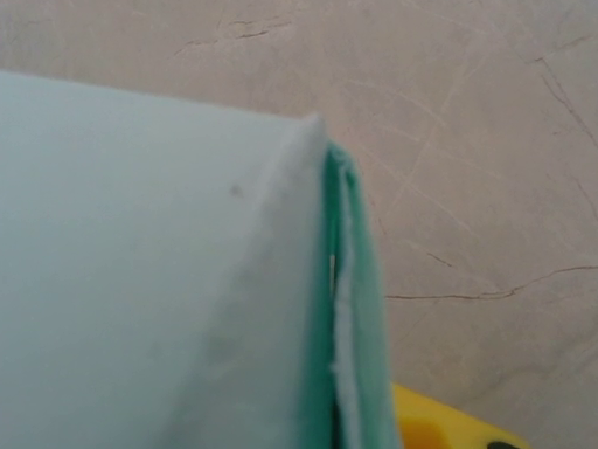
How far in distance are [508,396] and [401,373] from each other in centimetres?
2.6

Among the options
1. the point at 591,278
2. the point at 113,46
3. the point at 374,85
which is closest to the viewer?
the point at 591,278

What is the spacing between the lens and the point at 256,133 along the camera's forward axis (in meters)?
0.136

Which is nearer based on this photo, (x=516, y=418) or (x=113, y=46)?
(x=516, y=418)

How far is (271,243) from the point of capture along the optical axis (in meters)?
0.123

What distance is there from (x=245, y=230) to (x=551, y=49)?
9.1 cm

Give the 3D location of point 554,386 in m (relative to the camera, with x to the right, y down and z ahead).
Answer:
(0.060, 0.038, 0.105)

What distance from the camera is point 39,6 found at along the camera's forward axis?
0.552ft

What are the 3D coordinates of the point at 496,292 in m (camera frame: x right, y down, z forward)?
(0.049, 0.017, 0.111)

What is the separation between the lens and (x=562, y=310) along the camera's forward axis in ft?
0.348

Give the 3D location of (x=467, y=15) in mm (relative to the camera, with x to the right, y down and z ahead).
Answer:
(45, -55, 119)

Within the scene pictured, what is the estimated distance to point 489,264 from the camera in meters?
0.112

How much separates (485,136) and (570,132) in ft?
0.064

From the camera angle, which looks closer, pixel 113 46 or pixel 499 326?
pixel 499 326

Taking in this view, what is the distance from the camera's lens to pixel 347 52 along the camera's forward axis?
0.422ft

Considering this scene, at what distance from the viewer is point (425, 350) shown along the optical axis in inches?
4.53

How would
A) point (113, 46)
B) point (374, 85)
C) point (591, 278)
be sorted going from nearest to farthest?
point (591, 278)
point (374, 85)
point (113, 46)

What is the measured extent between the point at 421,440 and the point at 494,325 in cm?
5.1

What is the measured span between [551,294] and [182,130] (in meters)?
0.113

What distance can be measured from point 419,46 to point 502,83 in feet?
0.079

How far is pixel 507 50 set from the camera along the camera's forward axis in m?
0.115

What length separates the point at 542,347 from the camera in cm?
10.7

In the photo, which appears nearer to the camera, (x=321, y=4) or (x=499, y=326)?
(x=499, y=326)
